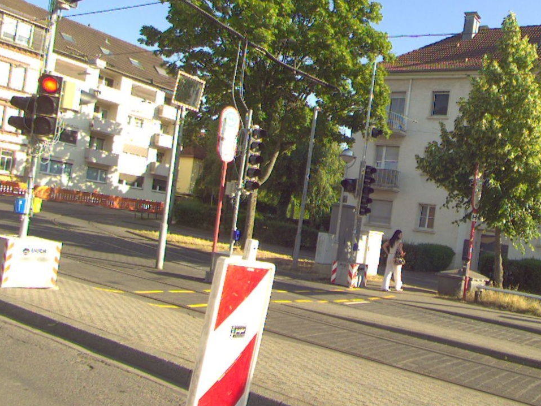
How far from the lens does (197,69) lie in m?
22.0

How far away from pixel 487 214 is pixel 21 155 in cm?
4403

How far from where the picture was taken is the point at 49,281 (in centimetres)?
828

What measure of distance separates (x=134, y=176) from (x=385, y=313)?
48.8 meters

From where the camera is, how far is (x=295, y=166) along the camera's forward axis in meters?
40.3

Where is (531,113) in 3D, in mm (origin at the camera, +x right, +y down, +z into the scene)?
(6314, -2122, 12752)

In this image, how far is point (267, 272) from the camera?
16.2 metres

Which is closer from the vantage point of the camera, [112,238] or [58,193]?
[112,238]

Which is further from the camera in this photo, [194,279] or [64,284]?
[194,279]

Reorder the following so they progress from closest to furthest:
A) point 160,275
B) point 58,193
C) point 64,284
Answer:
point 64,284, point 160,275, point 58,193

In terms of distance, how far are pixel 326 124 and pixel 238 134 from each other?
7.16 meters

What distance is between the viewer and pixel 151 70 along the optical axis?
60.1 metres

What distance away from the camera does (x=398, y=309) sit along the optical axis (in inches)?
482

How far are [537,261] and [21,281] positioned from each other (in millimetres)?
20096

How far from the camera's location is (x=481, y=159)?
45.2 feet

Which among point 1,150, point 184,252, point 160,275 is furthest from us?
point 1,150

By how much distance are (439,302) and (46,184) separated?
146 feet

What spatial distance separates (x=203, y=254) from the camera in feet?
63.0

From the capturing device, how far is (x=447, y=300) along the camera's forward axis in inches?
555

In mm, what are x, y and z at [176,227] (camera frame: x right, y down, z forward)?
(-5216, 1368, 33661)

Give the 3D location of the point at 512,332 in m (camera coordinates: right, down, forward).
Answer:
(4.93, 2.57, 10.71)

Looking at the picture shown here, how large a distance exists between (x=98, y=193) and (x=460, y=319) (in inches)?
1867

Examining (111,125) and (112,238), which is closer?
(112,238)
